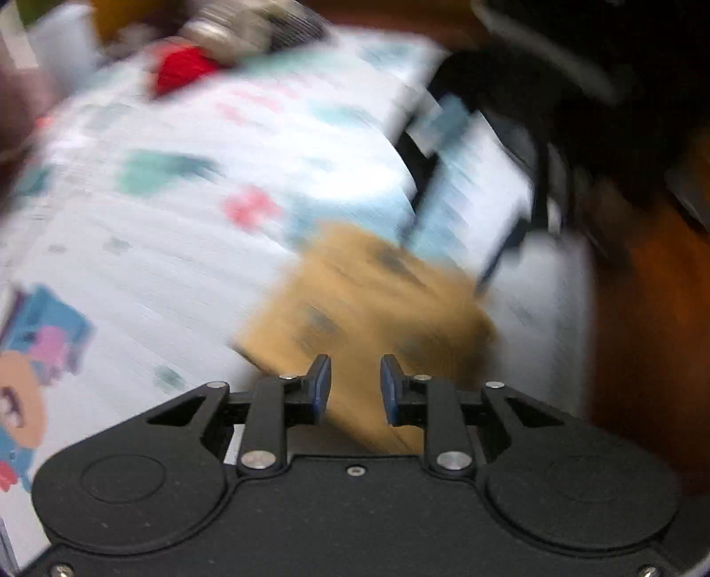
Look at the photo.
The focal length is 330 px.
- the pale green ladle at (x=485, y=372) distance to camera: Not found.
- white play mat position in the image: (x=187, y=275)
